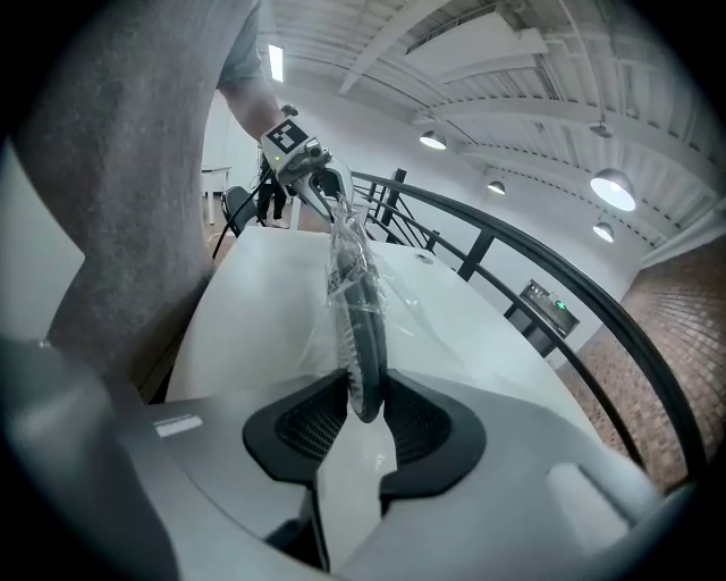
Of the surface at (246, 174) and the surface at (498, 301), the one sitting further away is the surface at (498, 301).
The estimated distance from the surface at (498, 301) to the surface at (260, 306) is 5.80m.
The camera's distance to the surface at (507, 278) is greater than its distance to the surface at (501, 190) by 0.93m.
From the lens, the surface at (319, 236) is about 0.44m away.
Relative to the camera, the surface at (477, 149) is deeper than the surface at (260, 306) by 3.33m.
As the crow flies, the surface at (319, 236) to the surface at (477, 149) is 5.83m.
From the surface at (507, 278) to the surface at (246, 174) it is 7.70m.
